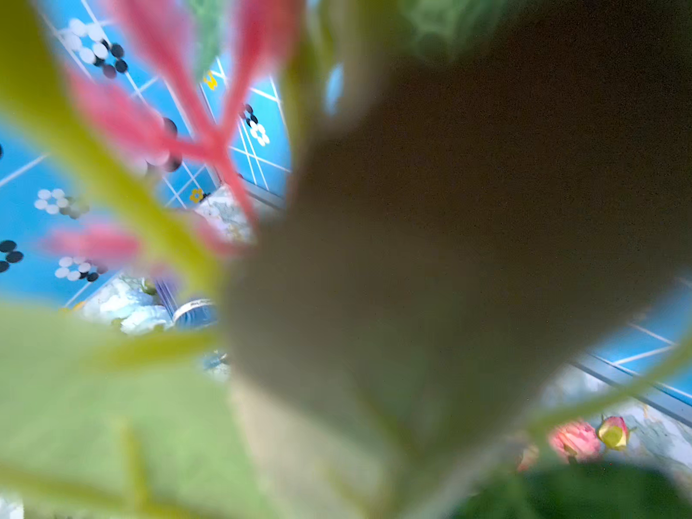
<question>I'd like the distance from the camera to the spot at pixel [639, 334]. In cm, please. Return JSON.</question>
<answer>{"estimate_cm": 38.1}</answer>
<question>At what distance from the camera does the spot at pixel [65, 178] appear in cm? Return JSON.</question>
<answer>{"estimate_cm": 43.7}</answer>
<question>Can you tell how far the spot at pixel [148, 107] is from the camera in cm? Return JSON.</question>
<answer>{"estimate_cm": 49.6}</answer>
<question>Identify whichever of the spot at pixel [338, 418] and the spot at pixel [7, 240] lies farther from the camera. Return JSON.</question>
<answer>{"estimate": "spot at pixel [7, 240]"}</answer>
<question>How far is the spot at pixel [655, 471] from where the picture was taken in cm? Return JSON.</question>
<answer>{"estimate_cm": 7.6}</answer>
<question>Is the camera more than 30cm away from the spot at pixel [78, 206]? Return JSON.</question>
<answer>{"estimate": true}</answer>
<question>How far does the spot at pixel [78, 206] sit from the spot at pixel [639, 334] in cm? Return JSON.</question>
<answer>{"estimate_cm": 83.9}</answer>
